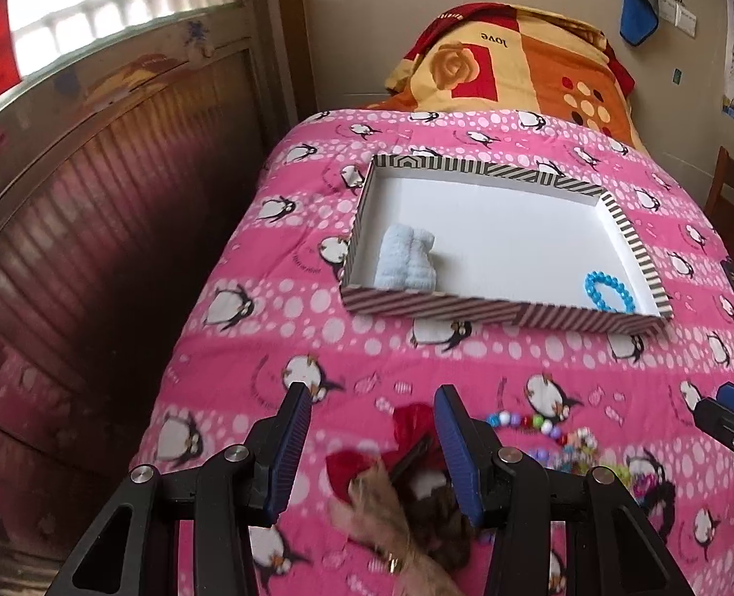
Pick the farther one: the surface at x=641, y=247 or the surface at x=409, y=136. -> The surface at x=409, y=136
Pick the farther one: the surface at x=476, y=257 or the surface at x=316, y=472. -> The surface at x=476, y=257
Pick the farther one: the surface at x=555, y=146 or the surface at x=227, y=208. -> The surface at x=227, y=208
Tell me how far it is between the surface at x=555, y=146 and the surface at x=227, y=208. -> 22.8 inches
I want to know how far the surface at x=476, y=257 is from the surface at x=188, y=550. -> 14.2 inches
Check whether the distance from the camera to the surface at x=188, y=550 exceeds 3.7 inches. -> Yes
